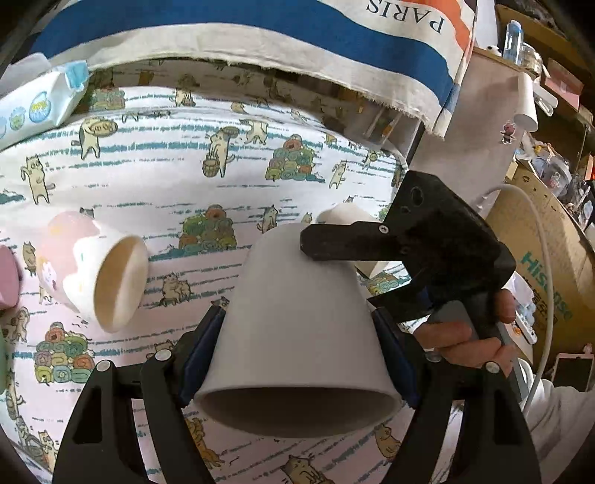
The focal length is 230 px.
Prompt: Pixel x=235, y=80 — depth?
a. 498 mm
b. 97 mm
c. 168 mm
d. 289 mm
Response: d. 289 mm

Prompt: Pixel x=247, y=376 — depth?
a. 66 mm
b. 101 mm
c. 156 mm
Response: a. 66 mm

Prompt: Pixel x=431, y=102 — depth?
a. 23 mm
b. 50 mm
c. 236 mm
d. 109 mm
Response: c. 236 mm

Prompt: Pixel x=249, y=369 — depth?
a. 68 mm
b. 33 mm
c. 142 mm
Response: a. 68 mm

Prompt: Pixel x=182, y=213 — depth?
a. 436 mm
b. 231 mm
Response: b. 231 mm

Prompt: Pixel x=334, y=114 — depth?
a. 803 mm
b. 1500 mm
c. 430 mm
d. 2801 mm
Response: c. 430 mm

